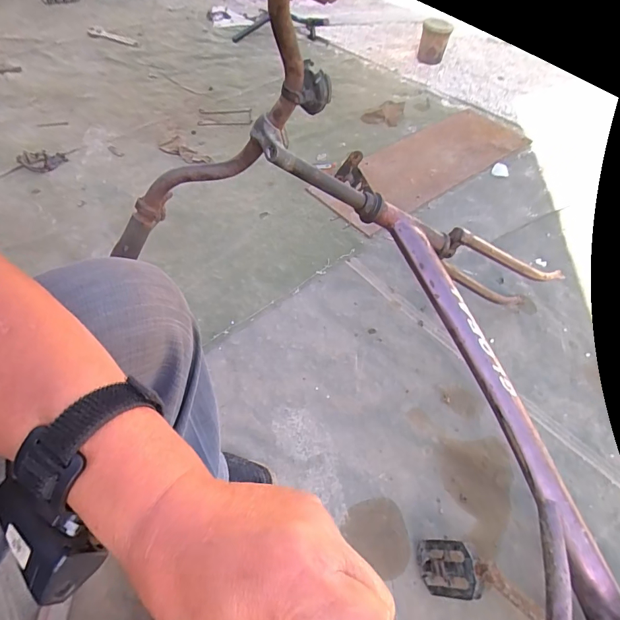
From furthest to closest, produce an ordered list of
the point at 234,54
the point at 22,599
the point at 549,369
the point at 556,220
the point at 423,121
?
the point at 234,54, the point at 423,121, the point at 556,220, the point at 549,369, the point at 22,599

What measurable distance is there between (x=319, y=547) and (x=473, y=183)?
107.5cm

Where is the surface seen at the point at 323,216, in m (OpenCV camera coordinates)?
(0.035, -0.241, 1.045)

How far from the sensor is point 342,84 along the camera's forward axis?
4.290ft

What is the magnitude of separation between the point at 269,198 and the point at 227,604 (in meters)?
1.027

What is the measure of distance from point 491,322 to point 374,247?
30.9 cm

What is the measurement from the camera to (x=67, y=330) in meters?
0.249

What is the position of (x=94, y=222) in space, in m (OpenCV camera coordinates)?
(-0.570, -0.231, 1.070)

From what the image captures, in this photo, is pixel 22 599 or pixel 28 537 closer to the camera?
pixel 28 537

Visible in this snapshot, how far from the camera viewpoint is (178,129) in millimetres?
1308

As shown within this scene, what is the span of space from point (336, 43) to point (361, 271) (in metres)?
1.031

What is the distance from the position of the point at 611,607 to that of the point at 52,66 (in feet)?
7.250

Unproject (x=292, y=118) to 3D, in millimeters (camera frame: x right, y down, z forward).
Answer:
(-53, -586, 1237)

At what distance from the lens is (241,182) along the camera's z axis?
1152mm

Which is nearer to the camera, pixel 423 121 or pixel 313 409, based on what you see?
pixel 313 409

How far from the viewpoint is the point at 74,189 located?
1150 millimetres

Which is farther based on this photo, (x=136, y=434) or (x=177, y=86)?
(x=177, y=86)

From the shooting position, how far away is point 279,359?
2.660 feet

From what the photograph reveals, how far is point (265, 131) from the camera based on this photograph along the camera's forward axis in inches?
19.33

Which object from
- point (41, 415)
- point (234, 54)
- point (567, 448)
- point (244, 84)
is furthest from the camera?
point (234, 54)

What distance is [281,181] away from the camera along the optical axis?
112.7 centimetres

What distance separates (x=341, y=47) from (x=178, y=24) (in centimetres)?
87.6

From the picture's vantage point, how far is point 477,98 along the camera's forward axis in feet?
4.200
